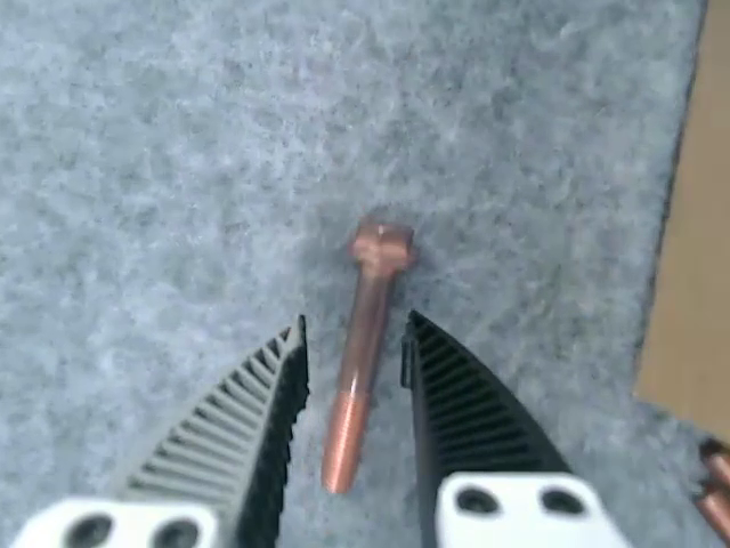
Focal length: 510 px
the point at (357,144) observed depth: 14.8 centimetres
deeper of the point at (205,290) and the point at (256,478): The point at (205,290)
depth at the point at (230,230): 14.6 centimetres
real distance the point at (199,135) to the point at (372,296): 6.6 centimetres
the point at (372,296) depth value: 14.1 centimetres
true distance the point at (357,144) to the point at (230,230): 4.4 centimetres
